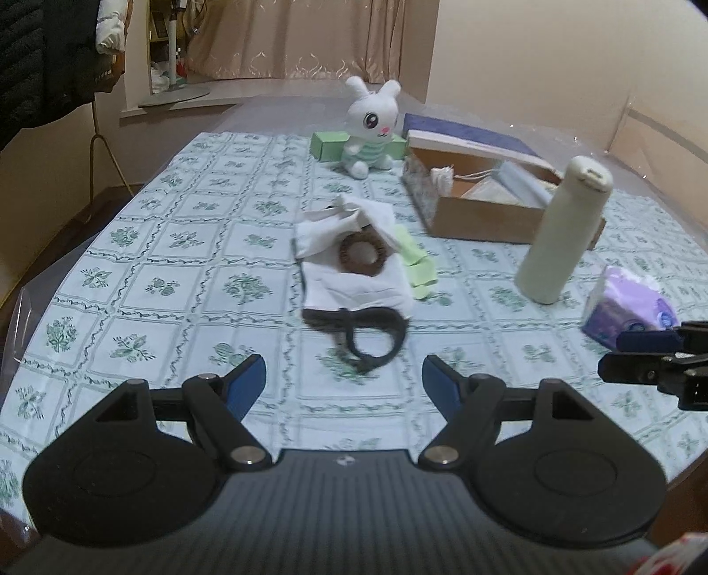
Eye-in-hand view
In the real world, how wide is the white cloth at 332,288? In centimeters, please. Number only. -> 11.1
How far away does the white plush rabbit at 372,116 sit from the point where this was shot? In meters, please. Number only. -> 0.507
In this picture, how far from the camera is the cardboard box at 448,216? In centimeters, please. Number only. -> 42.2
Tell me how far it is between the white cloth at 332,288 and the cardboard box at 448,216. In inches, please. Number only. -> 8.1
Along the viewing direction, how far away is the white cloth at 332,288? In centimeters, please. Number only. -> 31.6
